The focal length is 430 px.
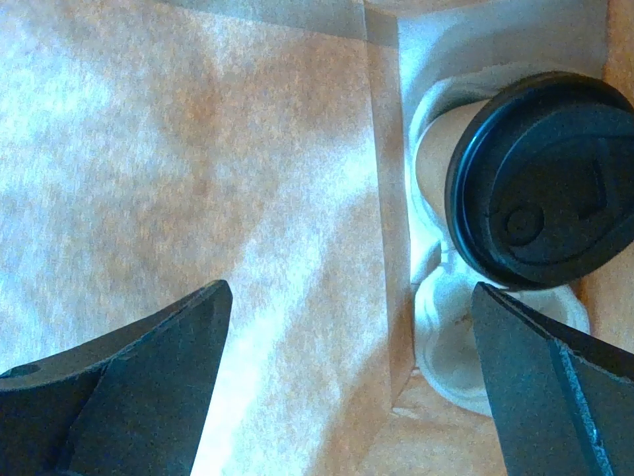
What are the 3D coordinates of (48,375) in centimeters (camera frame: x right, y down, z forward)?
(-4.5, 2.3, 7.5)

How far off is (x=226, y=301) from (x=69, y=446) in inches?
3.21

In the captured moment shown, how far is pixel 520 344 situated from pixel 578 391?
27 mm

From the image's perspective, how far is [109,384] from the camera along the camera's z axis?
3.11 inches

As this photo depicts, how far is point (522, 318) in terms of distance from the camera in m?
0.104

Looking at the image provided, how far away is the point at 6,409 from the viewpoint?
57 millimetres

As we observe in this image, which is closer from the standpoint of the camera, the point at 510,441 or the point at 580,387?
the point at 580,387

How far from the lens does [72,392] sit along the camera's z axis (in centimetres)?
7.0

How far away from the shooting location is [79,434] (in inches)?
2.79

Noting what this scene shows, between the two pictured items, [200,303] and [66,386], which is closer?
[66,386]

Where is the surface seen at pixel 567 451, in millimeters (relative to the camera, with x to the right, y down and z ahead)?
(49, 42, 79)

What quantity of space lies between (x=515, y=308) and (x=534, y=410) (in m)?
0.028

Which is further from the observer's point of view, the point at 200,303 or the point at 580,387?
the point at 200,303

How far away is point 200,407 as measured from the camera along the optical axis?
12.4 centimetres

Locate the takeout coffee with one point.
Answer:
[555, 178]

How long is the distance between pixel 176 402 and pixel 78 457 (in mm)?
37

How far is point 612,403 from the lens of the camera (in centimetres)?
6.5

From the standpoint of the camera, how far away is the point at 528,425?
9.8 cm
